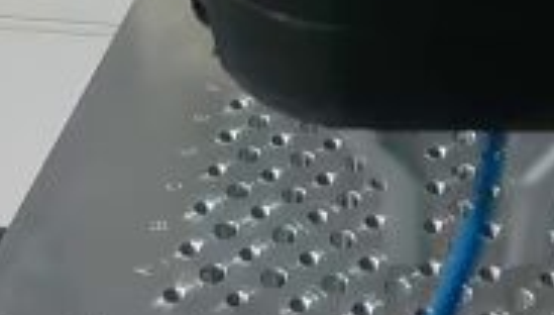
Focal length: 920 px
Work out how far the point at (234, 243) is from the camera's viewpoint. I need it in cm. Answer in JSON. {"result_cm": 31.5}
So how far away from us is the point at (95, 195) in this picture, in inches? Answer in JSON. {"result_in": 13.3}
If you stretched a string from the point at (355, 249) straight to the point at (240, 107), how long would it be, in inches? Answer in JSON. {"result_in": 3.7}
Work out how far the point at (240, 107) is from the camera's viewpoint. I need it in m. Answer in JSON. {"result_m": 0.375}
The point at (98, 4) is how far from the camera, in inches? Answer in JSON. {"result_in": 66.1}
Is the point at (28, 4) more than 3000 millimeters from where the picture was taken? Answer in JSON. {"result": false}
